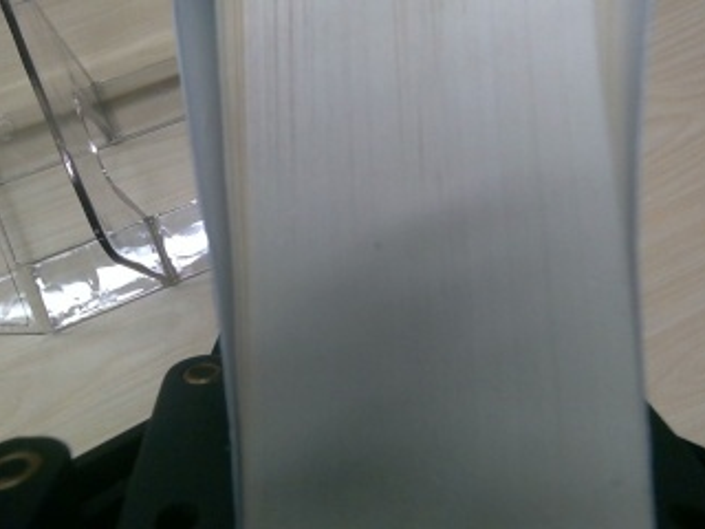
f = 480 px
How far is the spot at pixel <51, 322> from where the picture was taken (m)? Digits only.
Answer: 0.279
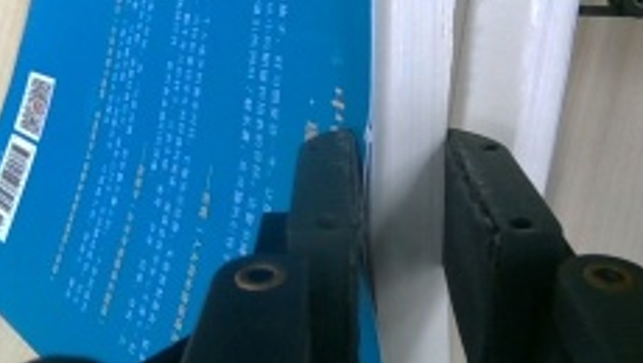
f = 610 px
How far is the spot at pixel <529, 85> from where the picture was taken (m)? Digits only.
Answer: 0.128
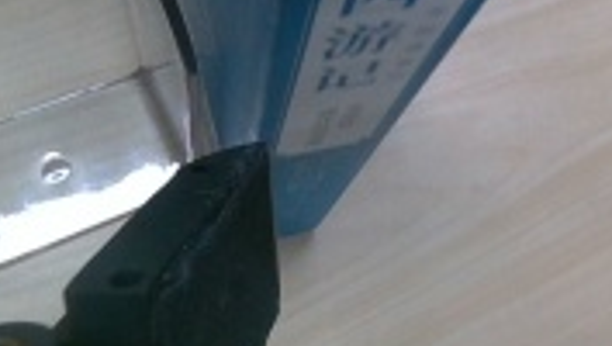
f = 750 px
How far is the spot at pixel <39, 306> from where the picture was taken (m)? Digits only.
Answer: 0.256
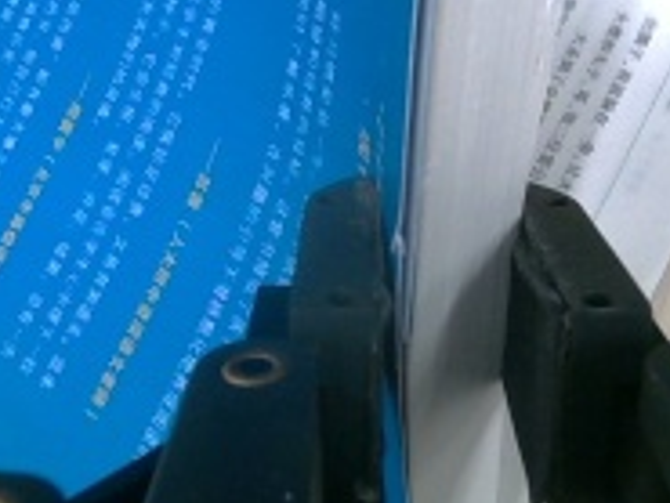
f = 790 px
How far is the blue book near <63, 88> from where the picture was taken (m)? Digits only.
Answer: 0.217
